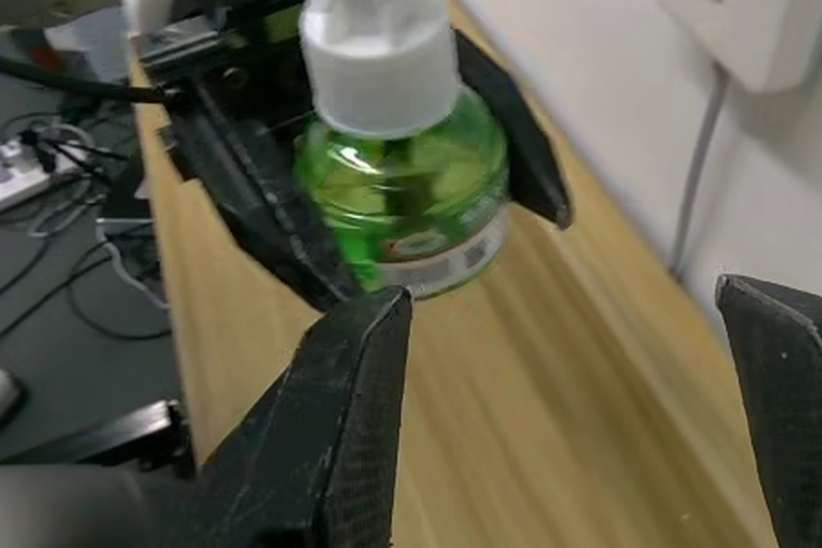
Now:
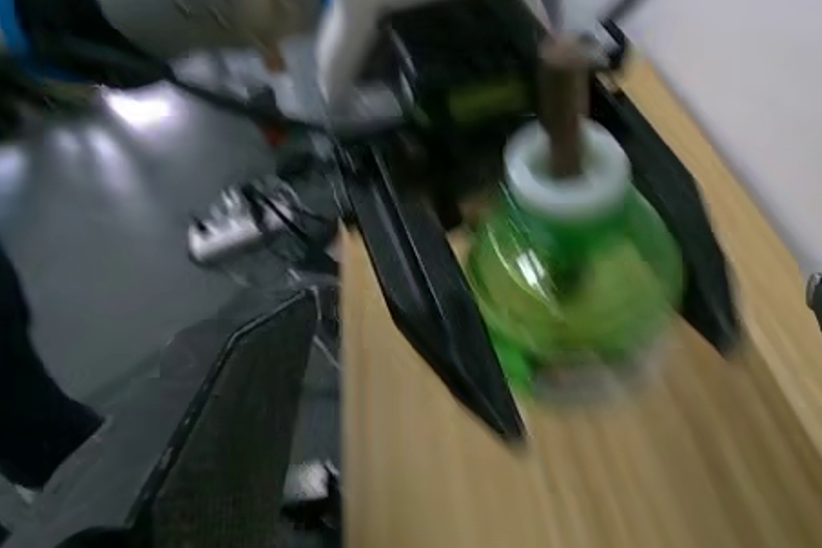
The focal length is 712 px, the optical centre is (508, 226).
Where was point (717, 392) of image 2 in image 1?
[504, 257]
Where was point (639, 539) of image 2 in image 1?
[448, 381]
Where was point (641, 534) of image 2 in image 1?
[449, 376]
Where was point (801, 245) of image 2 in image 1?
[568, 127]
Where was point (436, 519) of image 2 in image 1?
hidden
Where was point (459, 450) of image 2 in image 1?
[287, 338]
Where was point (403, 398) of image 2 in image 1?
[229, 303]
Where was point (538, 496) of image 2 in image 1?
hidden
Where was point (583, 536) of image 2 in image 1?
[401, 386]
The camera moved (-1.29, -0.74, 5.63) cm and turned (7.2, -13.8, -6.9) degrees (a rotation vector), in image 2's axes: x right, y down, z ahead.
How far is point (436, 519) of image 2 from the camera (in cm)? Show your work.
Match in image 1: hidden, so can't triangulate
Depth by eye ≈ 33.2 cm
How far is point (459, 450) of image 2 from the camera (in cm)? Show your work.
Match in image 1: (287, 338)
Lens distortion: small
Without the rotation = (287, 338) rotated by (-7.2, 13.8, 6.9) degrees = (445, 408)
Parallax in y = 408 - 450 = -42 px
Pixels from centre = 408 - 226 = 182 px
Depth = (focal length × move down - pixels from centre × move ahead) / parallax = (712 × (-0.74) - 182 × 5.63) / (-42) = (-526.88 - 1024.66) / (-42) = -1551.54 / (-42) = 36.9 cm
